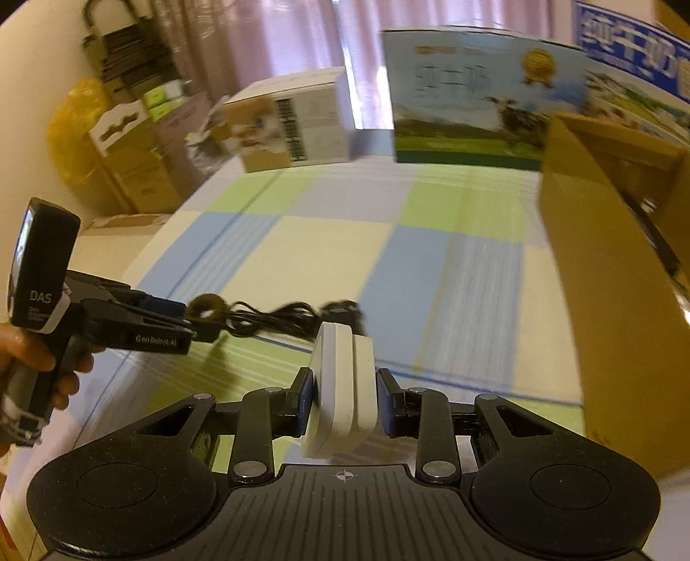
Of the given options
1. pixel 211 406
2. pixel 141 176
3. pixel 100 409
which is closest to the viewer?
pixel 211 406

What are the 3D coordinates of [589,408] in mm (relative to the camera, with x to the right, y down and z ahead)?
(179, 80, 175)

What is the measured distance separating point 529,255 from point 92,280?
1.373 feet

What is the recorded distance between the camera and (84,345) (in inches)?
6.53

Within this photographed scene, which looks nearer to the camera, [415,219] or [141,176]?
[415,219]

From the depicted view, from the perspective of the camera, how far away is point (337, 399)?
117mm

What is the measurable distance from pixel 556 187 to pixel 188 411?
1.140 ft

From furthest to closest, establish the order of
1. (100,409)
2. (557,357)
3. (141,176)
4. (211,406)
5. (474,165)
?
(141,176) → (474,165) → (100,409) → (557,357) → (211,406)

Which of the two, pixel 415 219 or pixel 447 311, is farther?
pixel 415 219

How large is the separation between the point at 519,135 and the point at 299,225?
0.33 meters

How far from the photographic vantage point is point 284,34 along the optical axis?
105.1 centimetres

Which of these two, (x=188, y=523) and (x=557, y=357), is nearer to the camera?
(x=188, y=523)

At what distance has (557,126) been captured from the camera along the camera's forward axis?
231 millimetres

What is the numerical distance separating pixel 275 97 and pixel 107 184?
3.779 feet

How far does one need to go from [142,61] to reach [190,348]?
182.7 centimetres

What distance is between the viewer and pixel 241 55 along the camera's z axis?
116.1cm

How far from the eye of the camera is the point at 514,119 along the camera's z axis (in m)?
0.34

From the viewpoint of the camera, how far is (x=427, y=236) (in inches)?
13.09

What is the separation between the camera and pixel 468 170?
1.334ft

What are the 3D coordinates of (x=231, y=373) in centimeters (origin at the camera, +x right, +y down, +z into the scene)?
(-9.8, 6.5, 26.5)

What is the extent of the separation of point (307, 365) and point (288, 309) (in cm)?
5.1

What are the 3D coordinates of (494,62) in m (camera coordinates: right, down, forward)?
(0.185, -0.290, 0.285)

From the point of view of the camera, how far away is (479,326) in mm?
253
